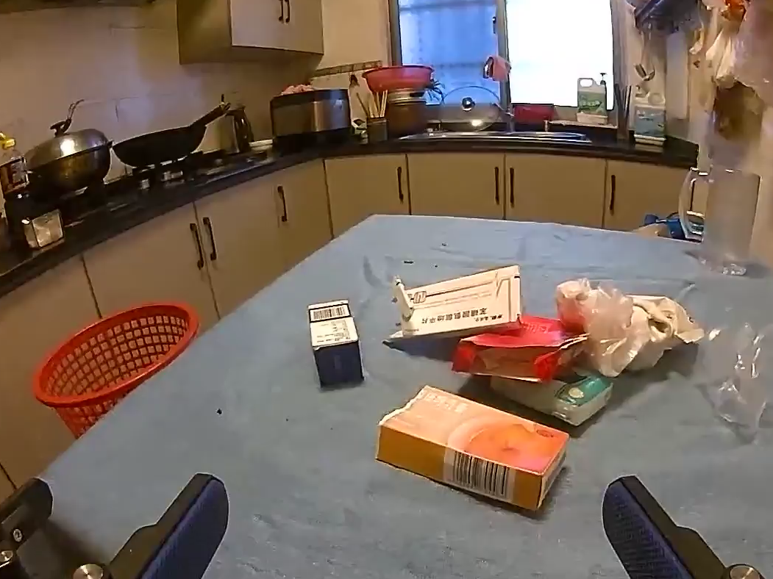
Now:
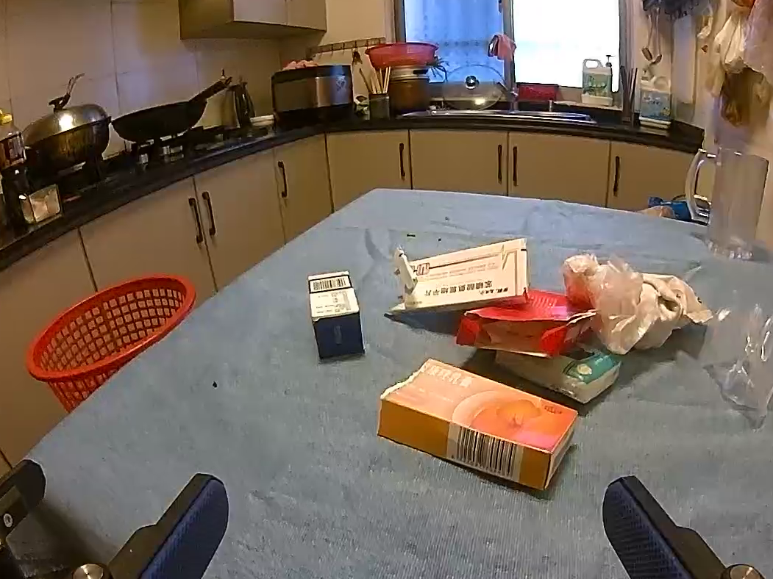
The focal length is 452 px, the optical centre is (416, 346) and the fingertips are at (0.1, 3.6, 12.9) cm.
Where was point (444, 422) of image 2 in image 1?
[440, 446]
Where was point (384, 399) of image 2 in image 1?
[382, 425]
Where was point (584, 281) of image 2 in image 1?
[576, 305]
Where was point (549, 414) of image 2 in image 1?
[541, 437]
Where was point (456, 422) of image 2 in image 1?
[451, 447]
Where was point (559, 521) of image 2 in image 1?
[551, 539]
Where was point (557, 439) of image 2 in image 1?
[549, 461]
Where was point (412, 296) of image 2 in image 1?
[409, 324]
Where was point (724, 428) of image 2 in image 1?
[716, 445]
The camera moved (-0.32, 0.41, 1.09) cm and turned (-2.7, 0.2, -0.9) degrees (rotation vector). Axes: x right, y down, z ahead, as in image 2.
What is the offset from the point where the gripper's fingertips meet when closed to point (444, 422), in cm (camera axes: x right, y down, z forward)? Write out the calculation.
Same point in image 1: (440, 446)
Lens distortion: small
Without the rotation = (440, 446) rotated by (2.7, -0.2, 0.9) degrees = (437, 424)
Parallax in x = 437 - 444 = -7 px, too small to triangulate
Estimated depth ≈ 23.3 cm
Right of the camera = (x - centre x) × depth / focal length = (444 - 416) × 23.3 / 452 = 1.4 cm
Down from the camera = (y - centre y) × depth / focal length = (422 - 346) × 23.3 / 452 = 3.9 cm
From the fingertips = (right, down, depth) - fingertips = (1.4, 3.9, 23.3) - (0.1, 3.6, 12.9) = (1.3, 0.3, 10.4) cm
Between the fingers? no
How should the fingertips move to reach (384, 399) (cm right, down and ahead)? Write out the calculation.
Same point in image 1: (382, 425)
Lens distortion: small
Without the rotation = (382, 425) rotated by (2.7, -0.2, 0.9) degrees = (380, 403)
Parallax in x = 380 - 384 = -4 px, too small to triangulate
Estimated depth ≈ 25.2 cm
Right of the camera = (x - centre x) × depth / focal length = (384 - 416) × 25.2 / 452 = -1.8 cm
Down from the camera = (y - centre y) × depth / focal length = (399 - 346) × 25.2 / 452 = 3.0 cm
From the fingertips = (right, down, depth) - fingertips = (-1.8, 3.0, 25.2) - (0.1, 3.6, 12.9) = (-1.9, -0.6, 12.3) cm
Between the fingers? no
